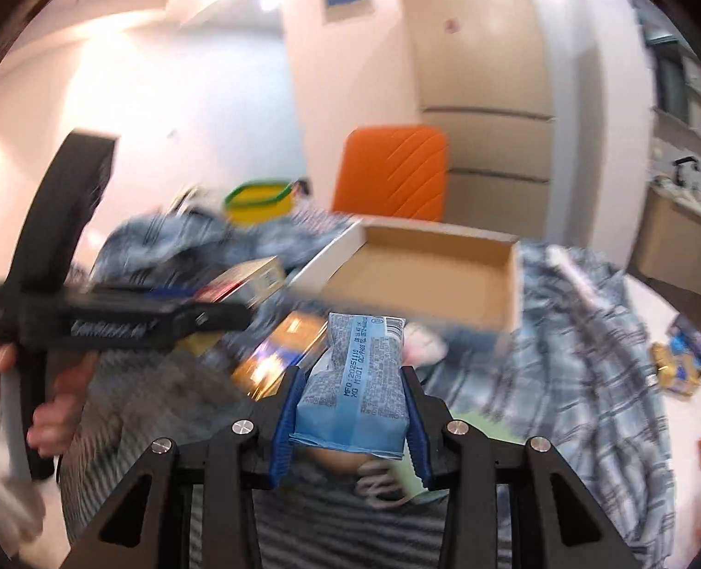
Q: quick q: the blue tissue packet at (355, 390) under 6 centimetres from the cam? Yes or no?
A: no
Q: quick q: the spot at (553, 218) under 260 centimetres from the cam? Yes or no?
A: yes
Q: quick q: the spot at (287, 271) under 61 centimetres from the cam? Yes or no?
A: yes
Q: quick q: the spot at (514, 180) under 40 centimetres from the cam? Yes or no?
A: no
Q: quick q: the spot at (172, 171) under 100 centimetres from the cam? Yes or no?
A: no
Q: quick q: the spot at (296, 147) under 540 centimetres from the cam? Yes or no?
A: yes
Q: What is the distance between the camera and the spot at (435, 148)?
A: roughly 58.4 centimetres
